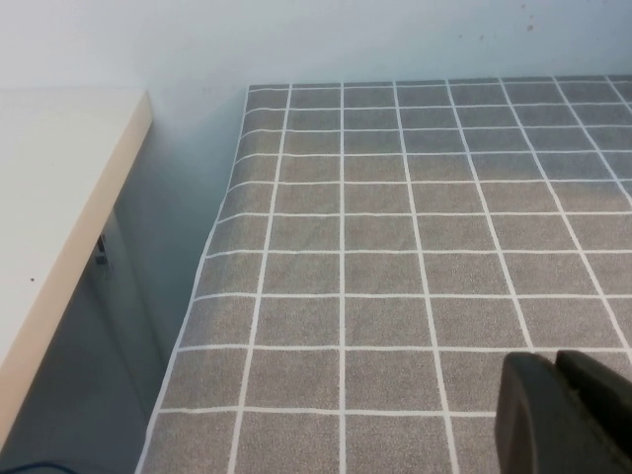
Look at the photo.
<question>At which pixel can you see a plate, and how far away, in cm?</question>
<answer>not visible</answer>
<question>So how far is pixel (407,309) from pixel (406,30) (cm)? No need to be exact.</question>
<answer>32 centimeters</answer>
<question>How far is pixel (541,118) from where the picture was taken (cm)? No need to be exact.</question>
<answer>52 centimeters</answer>
